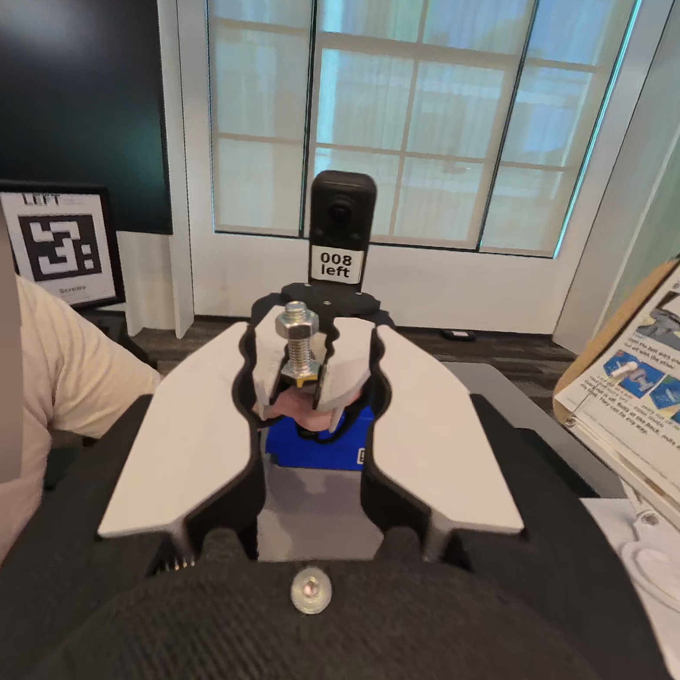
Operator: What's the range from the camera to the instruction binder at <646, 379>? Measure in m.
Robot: 0.402 m
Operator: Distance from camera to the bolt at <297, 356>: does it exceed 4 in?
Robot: yes
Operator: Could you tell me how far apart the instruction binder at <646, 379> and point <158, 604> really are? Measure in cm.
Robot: 50.1 cm
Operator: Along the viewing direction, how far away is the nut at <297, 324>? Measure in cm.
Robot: 14.4 cm
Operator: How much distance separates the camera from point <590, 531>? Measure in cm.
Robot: 6.5 cm
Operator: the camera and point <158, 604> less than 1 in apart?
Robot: no
